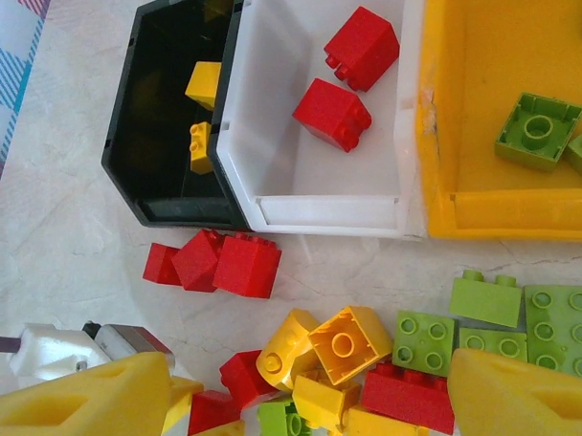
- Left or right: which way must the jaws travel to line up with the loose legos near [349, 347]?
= right
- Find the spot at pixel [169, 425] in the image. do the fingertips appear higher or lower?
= higher
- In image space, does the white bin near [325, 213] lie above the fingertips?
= yes
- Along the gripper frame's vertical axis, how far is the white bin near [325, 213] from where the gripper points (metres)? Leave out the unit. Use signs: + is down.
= 0.022
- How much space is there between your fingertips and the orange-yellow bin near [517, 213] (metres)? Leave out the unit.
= 0.142
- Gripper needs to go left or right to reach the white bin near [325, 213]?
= right
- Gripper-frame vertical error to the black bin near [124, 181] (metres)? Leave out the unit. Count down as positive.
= 0.027
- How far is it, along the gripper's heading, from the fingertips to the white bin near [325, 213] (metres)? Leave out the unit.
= 0.145
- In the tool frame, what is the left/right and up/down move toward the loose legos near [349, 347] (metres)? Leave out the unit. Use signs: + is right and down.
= 0.025, 0.080
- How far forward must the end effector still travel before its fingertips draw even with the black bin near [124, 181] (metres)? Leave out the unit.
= 0.220
